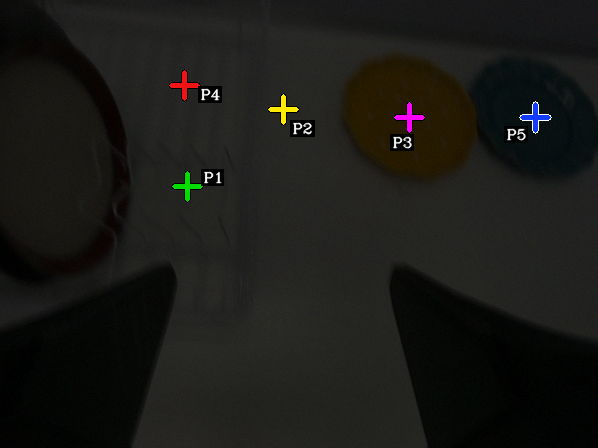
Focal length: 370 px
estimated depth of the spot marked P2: 49.5 centimeters
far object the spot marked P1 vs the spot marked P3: the spot marked P3
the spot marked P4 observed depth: 48.3 centimeters
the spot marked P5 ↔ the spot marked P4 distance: 51.5 centimeters
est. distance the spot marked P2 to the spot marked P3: 17.6 centimeters
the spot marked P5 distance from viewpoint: 54.5 centimeters
